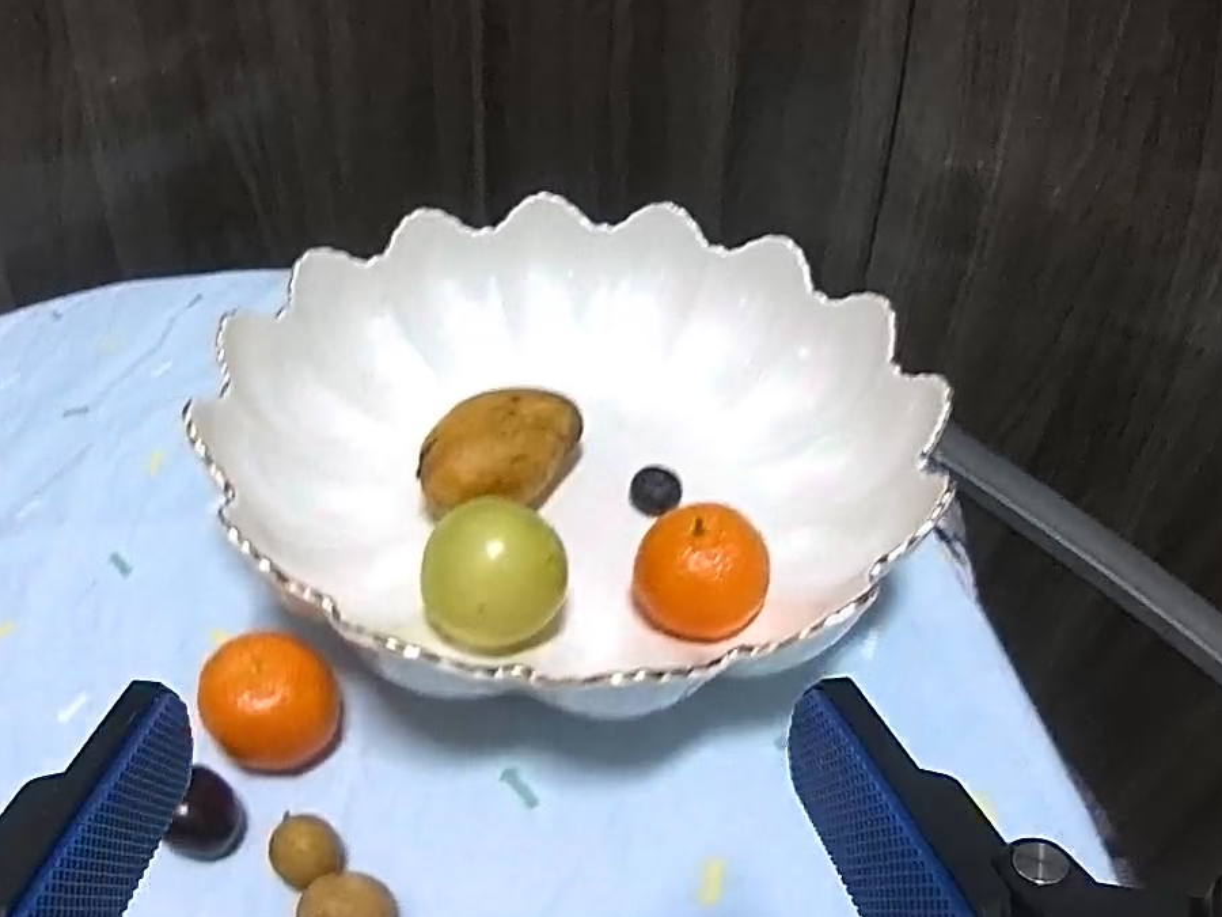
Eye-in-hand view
1. I'm curious how wide the orange at (698, 559) is. (Unit: millimetres) Reply in plain English.
Around 45 mm across.
2. Who's closer to the camera, the white scalloped bowl or the orange at (698, 559)? Reply in plain English.
The orange, by the look of it.
